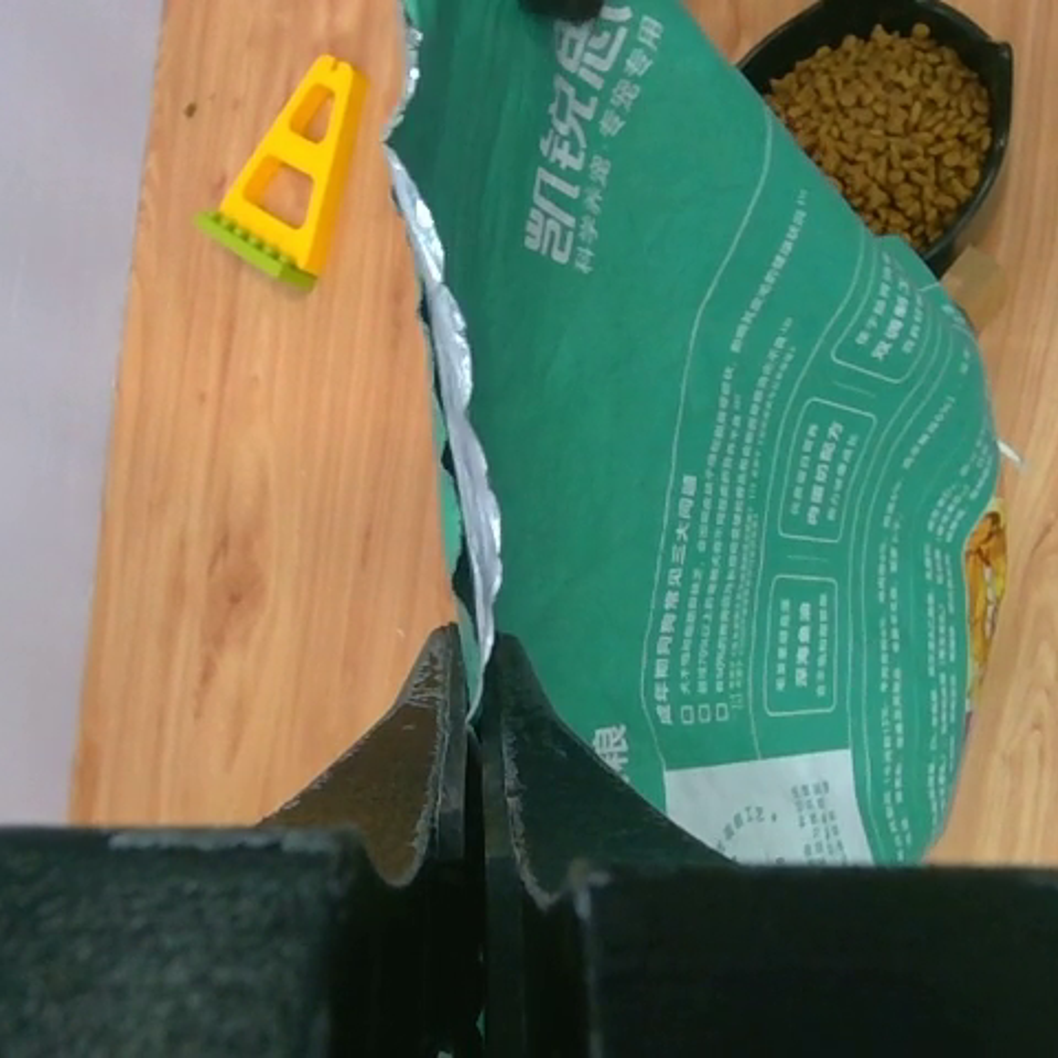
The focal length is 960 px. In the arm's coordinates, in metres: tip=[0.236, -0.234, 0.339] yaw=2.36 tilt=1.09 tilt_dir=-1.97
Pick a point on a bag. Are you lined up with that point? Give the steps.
Bag: pixel (717, 441)
Where the gripper would land, going straight down: (902, 631)
Error right in the picture ≈ 0.022 m, after correcting for the viewing angle (in raw pixels, the point is left of the landing spot)
Error up in the picture ≈ 0.039 m
Picture right, in the arm's axes = (cos(yaw), sin(yaw)) = (cos(2.36), sin(2.36)) = (-0.710, 0.704)
Picture up, in the arm's axes = (-sin(yaw), cos(yaw)) = (-0.704, -0.710)
Move = error right × picture right + error up × picture up = 0.022 × (-0.710, 0.704) + 0.039 × (-0.704, -0.710) = (-0.043, -0.012) m
Goal = tip + move = (0.236, -0.234) + (-0.043, -0.012) = (0.193, -0.246) m
Length of the move = √((-0.043)² + (-0.012)²) = 0.045 m
Lined up (within 0.02 m)? 0.045 ≥ 0.02, so no
